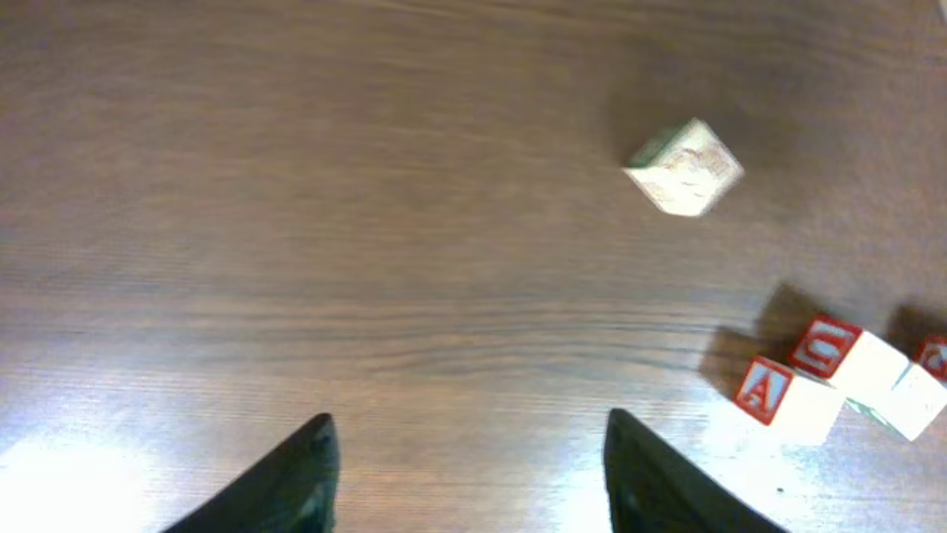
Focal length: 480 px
False or true: from the camera, it is false that the red-faced cube at 839,354 is left of the block at 685,169? Answer: true
If the pale wooden cube at 906,407 were pushed sideways toward the image's nearest edge, would it go left or right? Answer: right
If rows were numbered upward starting from the bottom edge, which of the block at 685,169 or the pale wooden cube at 906,407 would be in a lower-numbered row? Answer: the pale wooden cube
Poking the block at 685,169 so it drifts away from the red-faced cube at 839,354: right or left side, as the camera sees it? Answer: right
Would a rule saying the gripper must be to the right of the pale wooden cube at 906,407, in the camera's view, be satisfied? Answer: no
With a gradient filter shading the upper part of the frame, which of the block at 685,169 or the red-faced cube at 839,354 receives heavier shading? Answer: the block
